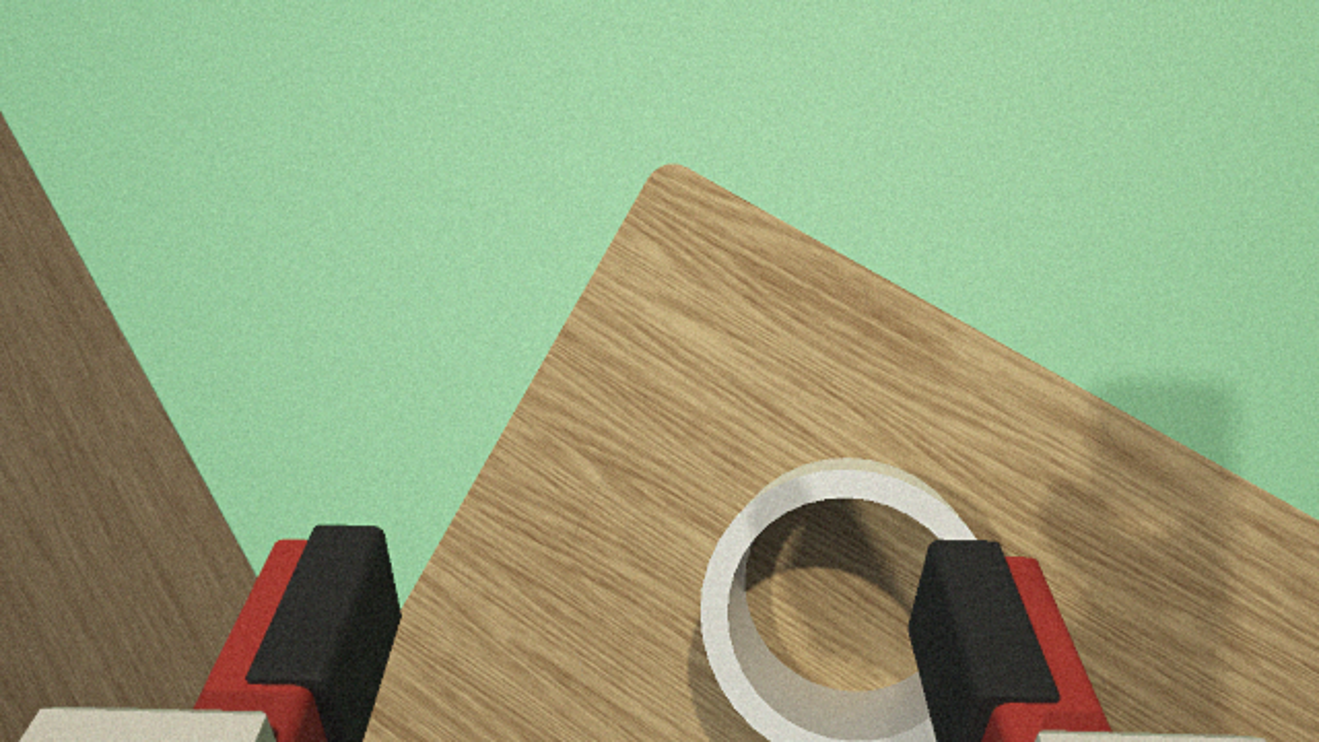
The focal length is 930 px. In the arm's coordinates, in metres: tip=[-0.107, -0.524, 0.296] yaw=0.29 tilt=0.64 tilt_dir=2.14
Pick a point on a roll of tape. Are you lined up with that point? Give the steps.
Roll of tape: pixel (749, 656)
Spot straight below the gripper: (784, 453)
Offset right in the picture ~ -0.009 m
Offset up in the picture ~ -0.067 m
Picture right, in the arm's axes = (cos(yaw), sin(yaw)) = (cos(0.29), sin(0.29)) = (0.958, 0.286)
Picture up, in the arm's axes = (-sin(yaw), cos(yaw)) = (-0.286, 0.958)
Move = offset right * picture right + offset up * picture up = -0.009 * (0.958, 0.286) + (-0.067) * (-0.286, 0.958) = (0.011, -0.067) m
Target = tip + move = (-0.107, -0.524) + (0.011, -0.067) = (-0.096, -0.591) m
Distance to move = sqrt(0.011**2 + (-0.067)**2) = 0.068 m
Lined up (within 0.02 m)? 0.068 >= 0.02, so no
